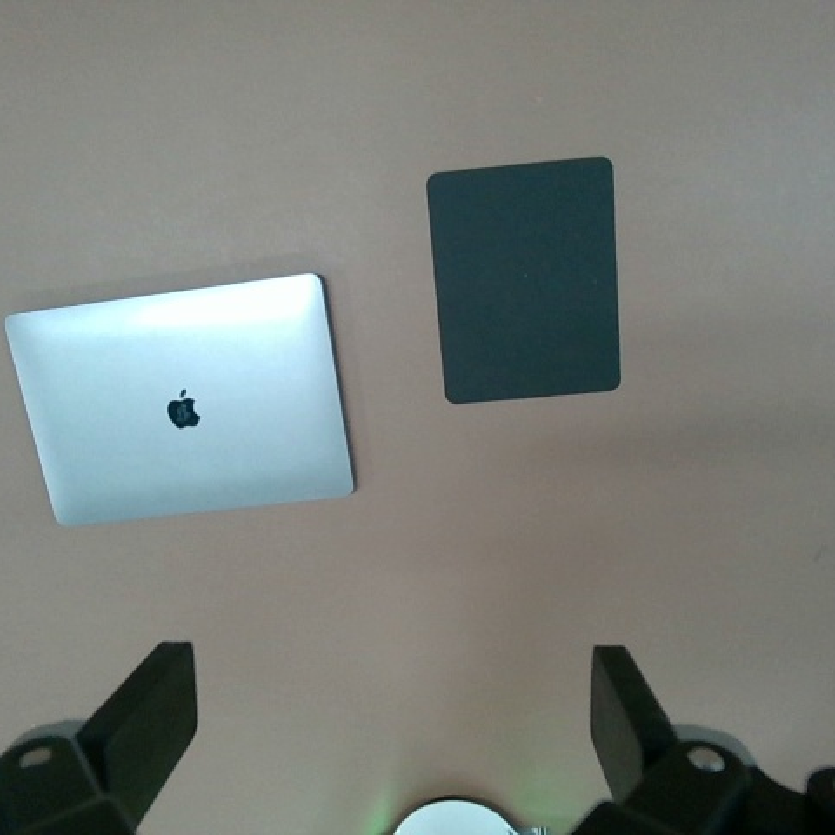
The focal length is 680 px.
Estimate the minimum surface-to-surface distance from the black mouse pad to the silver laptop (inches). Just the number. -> 3.9
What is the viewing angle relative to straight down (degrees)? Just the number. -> 12
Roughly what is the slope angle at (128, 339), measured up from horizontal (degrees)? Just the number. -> 1
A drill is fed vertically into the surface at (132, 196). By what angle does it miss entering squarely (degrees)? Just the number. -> 0
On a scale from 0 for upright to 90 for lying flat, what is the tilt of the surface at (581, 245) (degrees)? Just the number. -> 90
